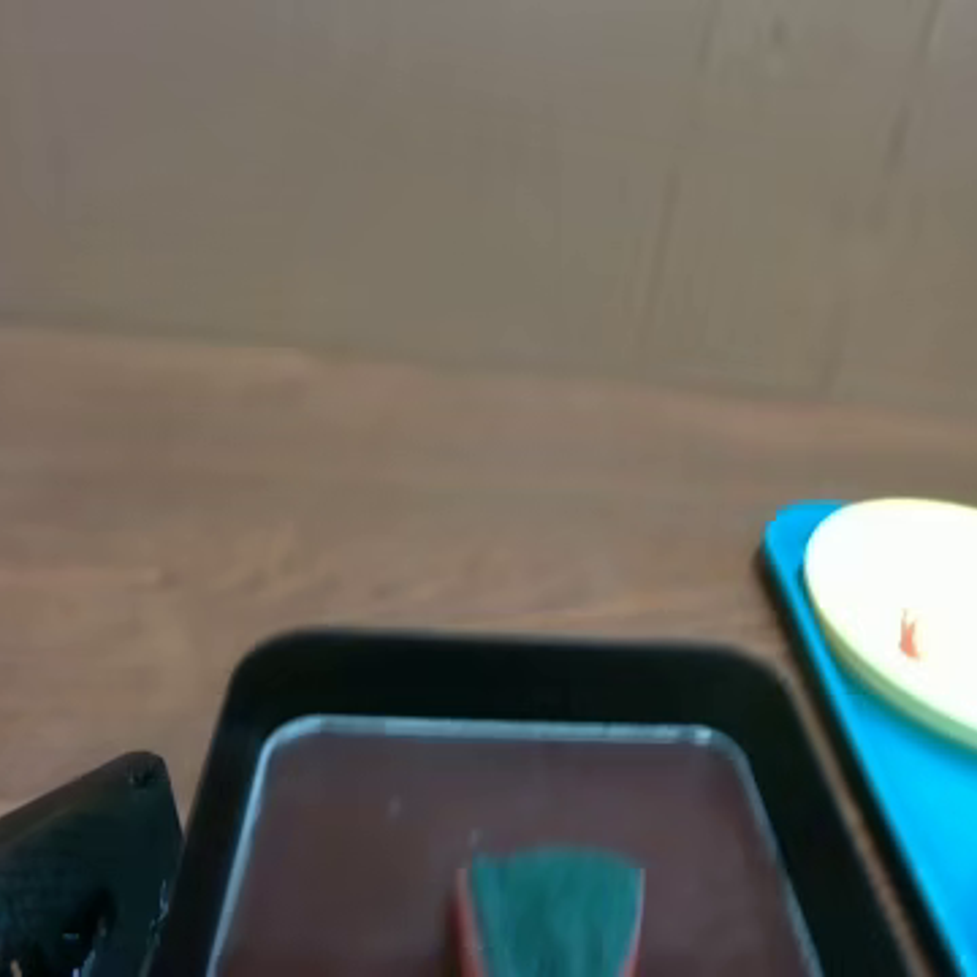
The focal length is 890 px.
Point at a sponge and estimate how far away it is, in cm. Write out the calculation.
Pixel: (552, 899)
Endpoints: (454, 911), (641, 911)
Size in pixels = 641 - 454 = 187 px
Real size ≈ 5.1 cm
Depth = focal length * real size / size in pixels = 890 * 5.1 / 187 = 24.3 cm
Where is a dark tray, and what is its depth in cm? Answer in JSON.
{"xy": [413, 747], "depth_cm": 30.8}
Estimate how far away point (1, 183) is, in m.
0.502
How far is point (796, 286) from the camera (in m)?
0.610
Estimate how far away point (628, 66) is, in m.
0.525
